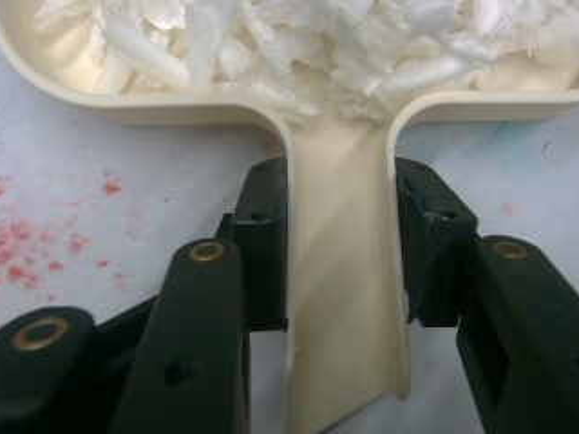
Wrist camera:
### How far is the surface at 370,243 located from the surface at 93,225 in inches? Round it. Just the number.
3

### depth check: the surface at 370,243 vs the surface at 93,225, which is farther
surface at 93,225

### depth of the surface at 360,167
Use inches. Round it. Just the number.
4

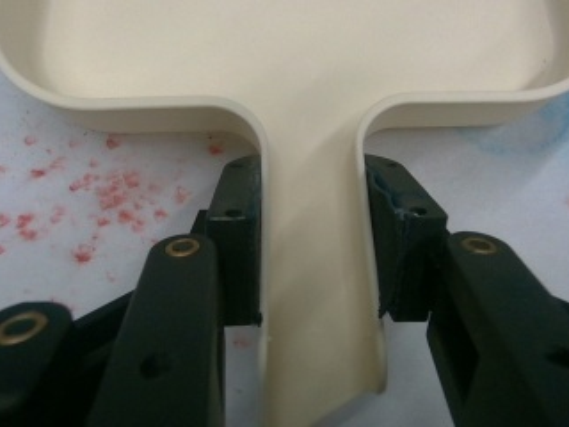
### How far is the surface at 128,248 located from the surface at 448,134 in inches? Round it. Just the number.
4

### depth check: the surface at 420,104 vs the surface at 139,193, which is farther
surface at 139,193

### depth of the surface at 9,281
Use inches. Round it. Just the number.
5

